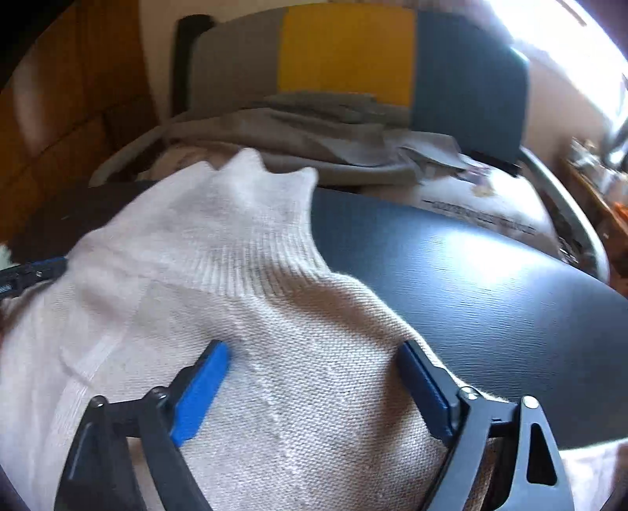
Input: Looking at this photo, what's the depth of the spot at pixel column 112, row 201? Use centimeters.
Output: 24.6 centimeters.
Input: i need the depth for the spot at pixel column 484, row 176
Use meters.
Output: 0.394 meters.
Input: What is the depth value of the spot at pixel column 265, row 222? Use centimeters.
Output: 17.2 centimeters.
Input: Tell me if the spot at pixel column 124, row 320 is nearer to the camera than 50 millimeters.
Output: No.
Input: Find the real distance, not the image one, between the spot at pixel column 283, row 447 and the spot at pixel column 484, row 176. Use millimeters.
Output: 568 millimeters.
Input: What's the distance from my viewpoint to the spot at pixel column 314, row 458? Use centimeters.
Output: 8.4 centimeters.
